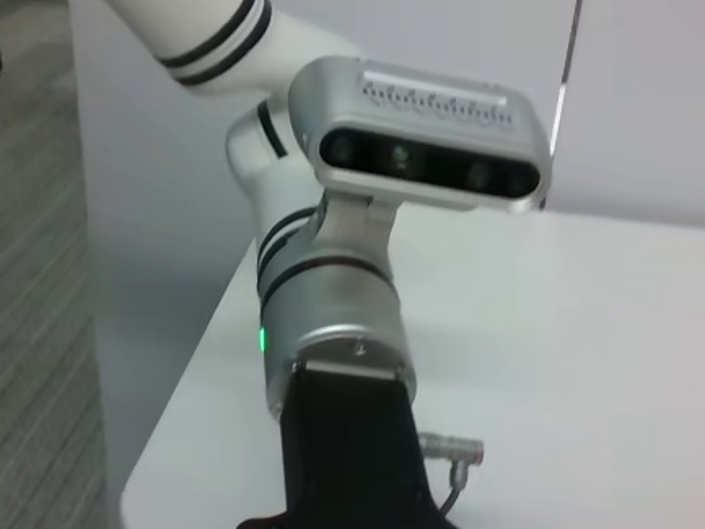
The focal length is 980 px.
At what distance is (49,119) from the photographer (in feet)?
9.62

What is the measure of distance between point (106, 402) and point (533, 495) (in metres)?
0.59

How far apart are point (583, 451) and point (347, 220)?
19.4 cm

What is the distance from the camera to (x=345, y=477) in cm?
32.8

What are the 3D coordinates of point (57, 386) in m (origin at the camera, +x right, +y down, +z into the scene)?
(-0.535, 0.222, 1.771)

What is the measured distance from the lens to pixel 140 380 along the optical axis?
0.95 m

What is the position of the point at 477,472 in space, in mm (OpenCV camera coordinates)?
(63, 106, 502)

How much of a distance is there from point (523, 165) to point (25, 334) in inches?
66.77

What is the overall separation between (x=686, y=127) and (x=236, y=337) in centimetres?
37.9

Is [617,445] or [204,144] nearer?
[617,445]

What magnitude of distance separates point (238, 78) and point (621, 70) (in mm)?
365

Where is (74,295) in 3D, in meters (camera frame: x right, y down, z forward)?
(-0.586, 0.065, 2.055)

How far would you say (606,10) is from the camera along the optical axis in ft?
2.35

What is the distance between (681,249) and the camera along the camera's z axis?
29.08 inches

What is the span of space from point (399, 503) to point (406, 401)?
5.6cm

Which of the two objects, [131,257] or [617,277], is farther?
[131,257]

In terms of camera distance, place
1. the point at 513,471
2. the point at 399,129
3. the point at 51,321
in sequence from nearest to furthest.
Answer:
the point at 399,129, the point at 513,471, the point at 51,321

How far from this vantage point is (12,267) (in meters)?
2.14

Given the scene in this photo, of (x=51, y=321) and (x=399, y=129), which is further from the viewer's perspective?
(x=51, y=321)

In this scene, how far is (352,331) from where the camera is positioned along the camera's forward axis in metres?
0.39

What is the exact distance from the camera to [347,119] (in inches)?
14.73

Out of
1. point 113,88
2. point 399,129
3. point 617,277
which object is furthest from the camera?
point 113,88

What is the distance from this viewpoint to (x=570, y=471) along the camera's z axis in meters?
0.51
